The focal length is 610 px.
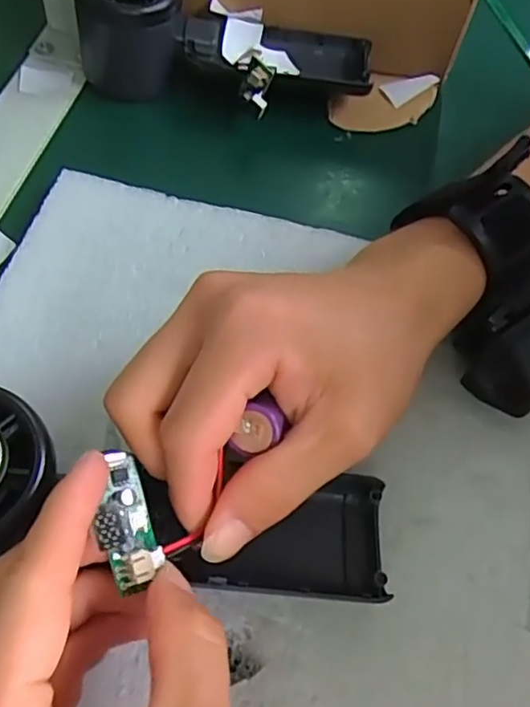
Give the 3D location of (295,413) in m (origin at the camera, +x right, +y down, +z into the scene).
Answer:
(0.009, 0.019, 0.189)

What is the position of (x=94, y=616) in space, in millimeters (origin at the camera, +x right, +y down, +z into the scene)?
(-50, 77, 173)

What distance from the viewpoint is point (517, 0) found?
0.64 meters

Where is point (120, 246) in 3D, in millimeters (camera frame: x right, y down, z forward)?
(-68, -50, 282)

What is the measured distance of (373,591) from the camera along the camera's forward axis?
196 mm

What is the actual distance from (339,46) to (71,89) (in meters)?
0.16

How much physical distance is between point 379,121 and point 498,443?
0.20 m

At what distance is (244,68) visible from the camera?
0.33 m

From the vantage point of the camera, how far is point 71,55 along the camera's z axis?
1.190 feet

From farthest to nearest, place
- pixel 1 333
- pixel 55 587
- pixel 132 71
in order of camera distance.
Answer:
pixel 132 71
pixel 1 333
pixel 55 587

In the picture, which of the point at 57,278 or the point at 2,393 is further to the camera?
the point at 57,278

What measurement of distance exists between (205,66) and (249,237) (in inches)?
4.54

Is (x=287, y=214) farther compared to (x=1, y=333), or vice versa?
(x=287, y=214)

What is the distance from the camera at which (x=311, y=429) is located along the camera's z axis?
0.18 m

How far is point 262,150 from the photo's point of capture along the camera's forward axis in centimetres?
35.3

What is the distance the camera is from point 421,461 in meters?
0.24

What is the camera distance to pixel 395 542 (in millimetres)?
227

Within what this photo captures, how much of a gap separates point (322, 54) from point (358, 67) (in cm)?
2.3

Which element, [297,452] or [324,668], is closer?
[297,452]

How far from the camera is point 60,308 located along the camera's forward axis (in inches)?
10.30

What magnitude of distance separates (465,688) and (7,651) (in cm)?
15.3

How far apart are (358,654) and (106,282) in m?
0.18

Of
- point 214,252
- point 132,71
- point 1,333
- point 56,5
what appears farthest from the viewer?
point 56,5
